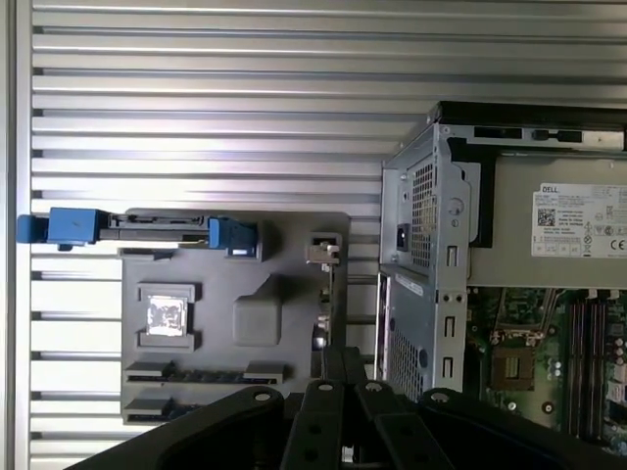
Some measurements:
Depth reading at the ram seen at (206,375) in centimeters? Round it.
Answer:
The camera is 36 cm from the ram seen at (206,375).
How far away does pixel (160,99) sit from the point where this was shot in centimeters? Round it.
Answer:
Looks like 37 cm.
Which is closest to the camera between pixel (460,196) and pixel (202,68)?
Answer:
Pixel (460,196) sits closer.
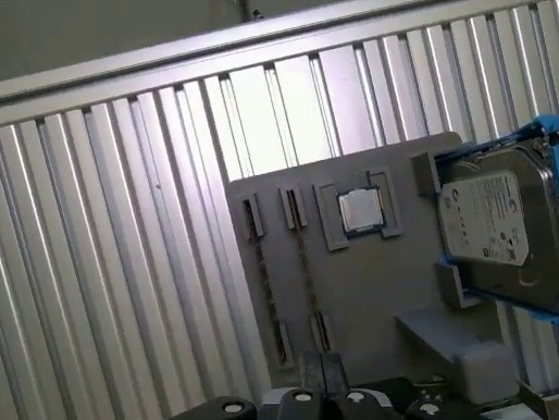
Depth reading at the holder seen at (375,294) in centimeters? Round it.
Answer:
The camera is 36 cm from the holder seen at (375,294).
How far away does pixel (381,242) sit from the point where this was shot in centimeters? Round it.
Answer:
Looks like 36 cm.
